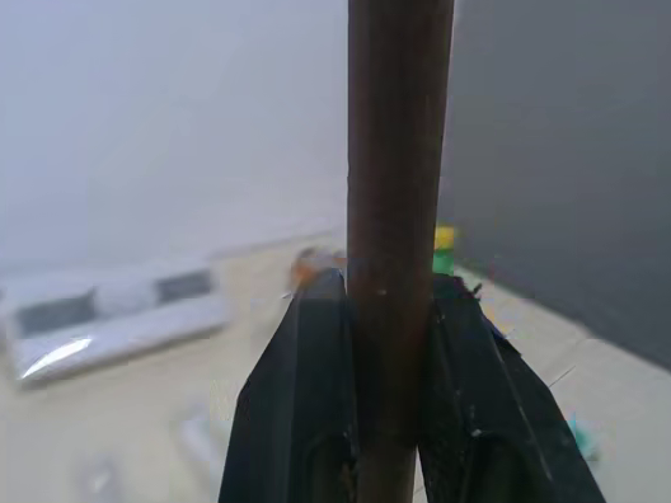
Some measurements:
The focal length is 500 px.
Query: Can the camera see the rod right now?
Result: yep
